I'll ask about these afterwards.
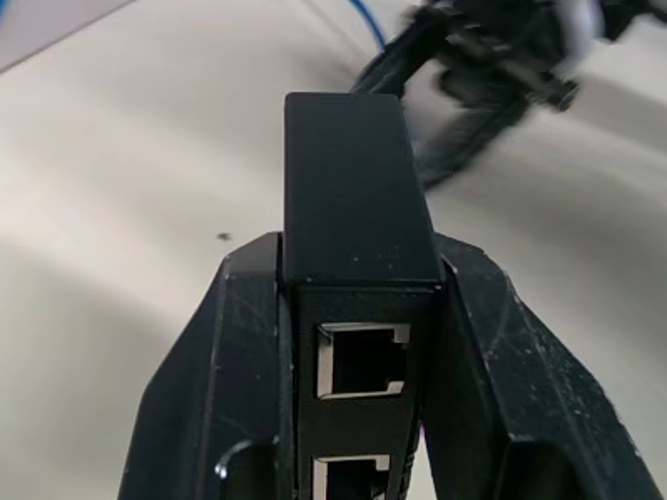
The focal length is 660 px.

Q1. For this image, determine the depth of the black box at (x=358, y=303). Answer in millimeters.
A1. Estimated at 73 mm.

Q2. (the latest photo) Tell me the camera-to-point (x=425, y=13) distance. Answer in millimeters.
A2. Looks like 289 mm.

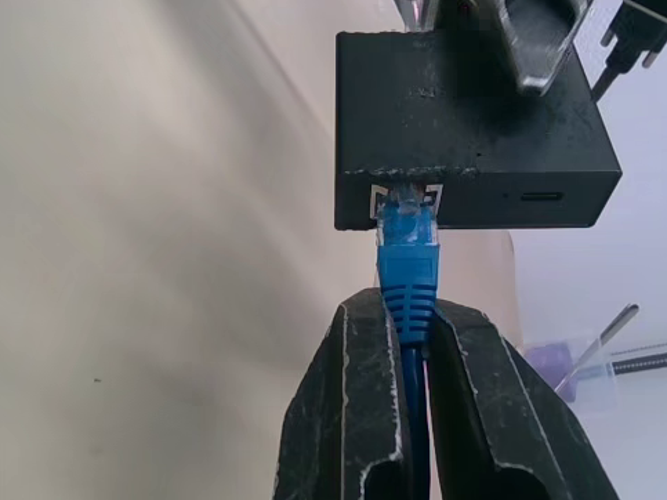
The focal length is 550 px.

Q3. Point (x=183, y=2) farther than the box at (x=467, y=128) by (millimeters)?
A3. It's 157 mm farther away.

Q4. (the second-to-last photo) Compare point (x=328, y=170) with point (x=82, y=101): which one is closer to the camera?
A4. I'd say point (x=328, y=170).

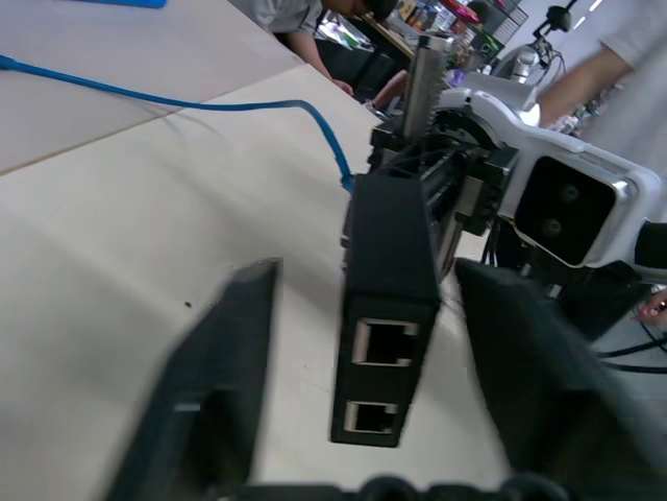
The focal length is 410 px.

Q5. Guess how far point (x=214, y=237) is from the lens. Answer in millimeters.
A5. It's about 276 mm away.

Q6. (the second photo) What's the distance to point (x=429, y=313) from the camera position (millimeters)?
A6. Its depth is about 87 mm.

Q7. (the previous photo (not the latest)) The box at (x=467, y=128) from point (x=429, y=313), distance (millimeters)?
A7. roughly 40 mm

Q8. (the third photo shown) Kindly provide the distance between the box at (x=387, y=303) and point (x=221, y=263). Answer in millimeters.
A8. They're about 201 mm apart.

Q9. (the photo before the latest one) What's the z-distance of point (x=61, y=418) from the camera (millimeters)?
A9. Depth: 156 mm.

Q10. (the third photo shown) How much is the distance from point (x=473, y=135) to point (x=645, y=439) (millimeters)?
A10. I get 151 mm.

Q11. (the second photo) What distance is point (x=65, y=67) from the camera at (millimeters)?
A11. The depth is 191 mm.

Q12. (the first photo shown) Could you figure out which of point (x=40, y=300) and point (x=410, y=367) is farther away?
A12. The more distant is point (x=40, y=300).

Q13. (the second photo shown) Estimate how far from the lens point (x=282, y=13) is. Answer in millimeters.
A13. Maybe 354 mm.

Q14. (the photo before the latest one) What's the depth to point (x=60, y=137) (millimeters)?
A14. Close to 182 mm.

